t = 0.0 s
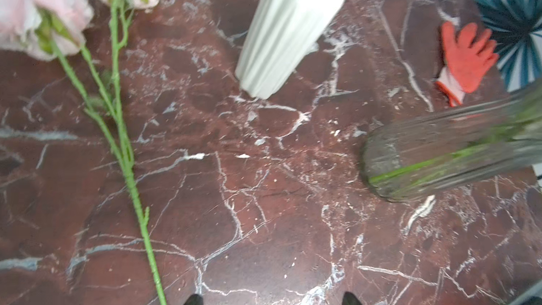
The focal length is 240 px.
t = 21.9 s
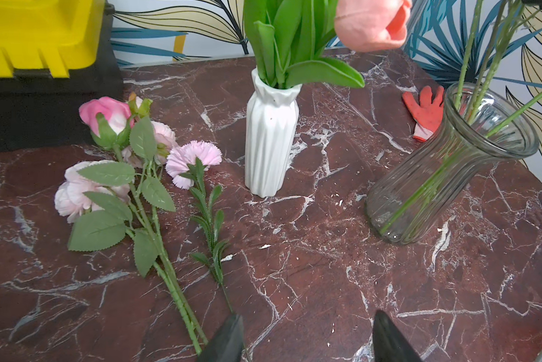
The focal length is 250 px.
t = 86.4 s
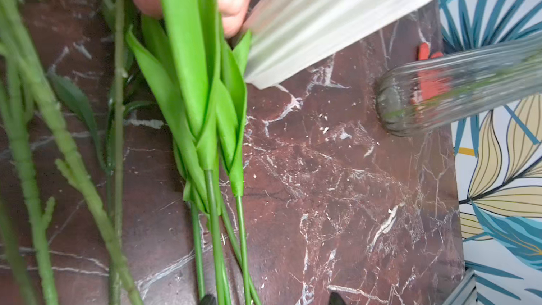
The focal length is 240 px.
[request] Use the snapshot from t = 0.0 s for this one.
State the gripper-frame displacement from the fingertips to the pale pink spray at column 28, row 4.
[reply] Left by 7.5 inches, up by 4.3 inches and forward by 6.3 inches
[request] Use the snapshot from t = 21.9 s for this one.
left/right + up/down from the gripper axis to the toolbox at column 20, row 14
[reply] Left by 10.6 inches and up by 4.4 inches
